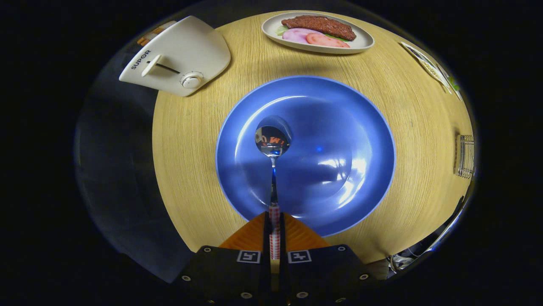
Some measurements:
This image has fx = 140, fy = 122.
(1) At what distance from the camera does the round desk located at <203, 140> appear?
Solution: 200 millimetres
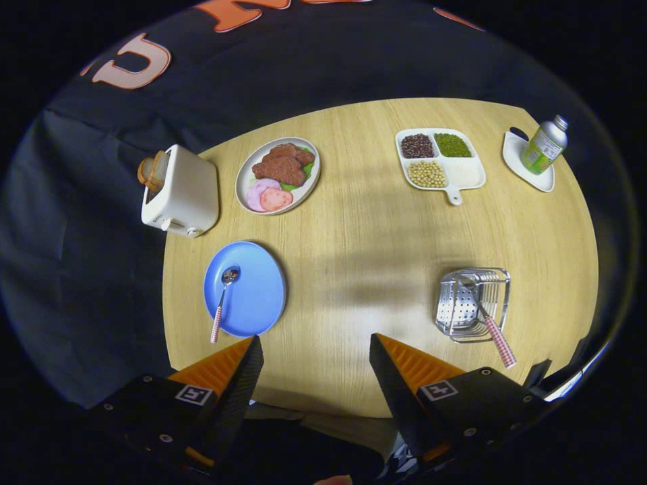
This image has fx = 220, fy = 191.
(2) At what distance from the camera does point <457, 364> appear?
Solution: 259 millimetres
